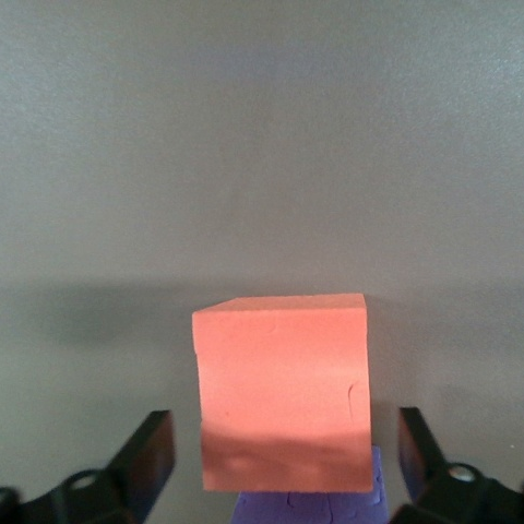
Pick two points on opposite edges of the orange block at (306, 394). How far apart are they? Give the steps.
Physical span: about 5.7 cm
Edge pixels: (200, 398), (369, 392)
Span in pixels = sqrt((369 - 200)^2 + (398 - 392)^2) = 169 px
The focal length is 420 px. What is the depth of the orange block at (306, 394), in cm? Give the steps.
Distance from the camera = focal length * physical span / span in pixels = 420 * 5.7 / 169 = 14.2 cm
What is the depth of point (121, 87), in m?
0.190
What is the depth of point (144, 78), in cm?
18.8
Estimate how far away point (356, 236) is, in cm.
19.1
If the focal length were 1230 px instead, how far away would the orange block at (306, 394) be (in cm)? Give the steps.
Distance from the camera = focal length * physical span / span in pixels = 1230 * 5.7 / 169 = 41.5 cm
